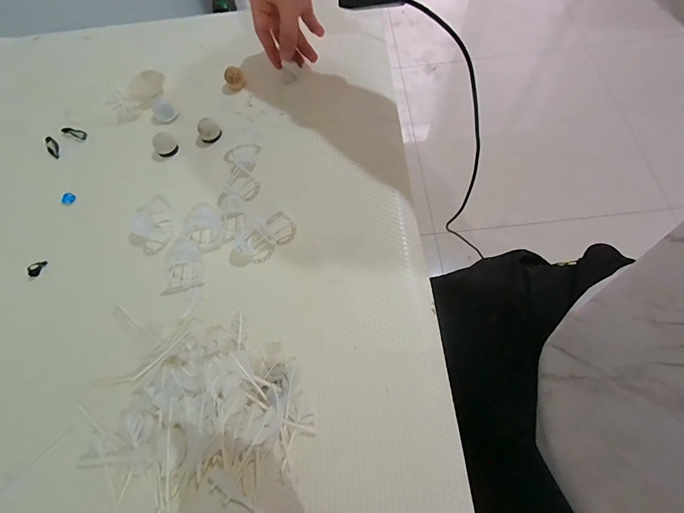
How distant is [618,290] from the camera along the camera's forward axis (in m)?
0.257

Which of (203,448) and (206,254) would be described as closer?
(203,448)

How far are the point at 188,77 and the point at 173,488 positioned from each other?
0.489 m

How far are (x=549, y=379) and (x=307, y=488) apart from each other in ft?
0.810

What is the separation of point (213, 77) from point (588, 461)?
1.973 ft

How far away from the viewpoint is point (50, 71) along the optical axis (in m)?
0.482

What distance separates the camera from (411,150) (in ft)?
4.055

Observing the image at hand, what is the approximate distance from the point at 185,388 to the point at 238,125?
31.9cm

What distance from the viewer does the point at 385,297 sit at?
350 millimetres

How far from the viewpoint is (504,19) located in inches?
59.28

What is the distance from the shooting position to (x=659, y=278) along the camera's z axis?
0.223 meters

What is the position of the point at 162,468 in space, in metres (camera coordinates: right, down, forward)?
(-0.157, 0.185, 0.298)

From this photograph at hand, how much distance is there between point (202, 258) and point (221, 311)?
0.065 meters

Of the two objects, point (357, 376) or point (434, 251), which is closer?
point (357, 376)

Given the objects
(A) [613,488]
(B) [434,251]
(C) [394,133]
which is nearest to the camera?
(A) [613,488]

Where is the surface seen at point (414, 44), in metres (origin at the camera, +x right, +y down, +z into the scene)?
(0.308, -0.903, 1.459)

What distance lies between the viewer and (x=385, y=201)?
0.392m

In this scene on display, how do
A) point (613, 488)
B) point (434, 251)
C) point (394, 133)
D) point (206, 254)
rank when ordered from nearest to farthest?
point (613, 488) → point (206, 254) → point (394, 133) → point (434, 251)

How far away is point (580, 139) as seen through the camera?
1.250 m

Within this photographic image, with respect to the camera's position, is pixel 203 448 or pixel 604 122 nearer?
pixel 203 448

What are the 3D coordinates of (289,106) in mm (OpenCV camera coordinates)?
(-68, -197, 450)

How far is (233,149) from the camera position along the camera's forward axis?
16.84 inches

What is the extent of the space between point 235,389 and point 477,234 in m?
1.027
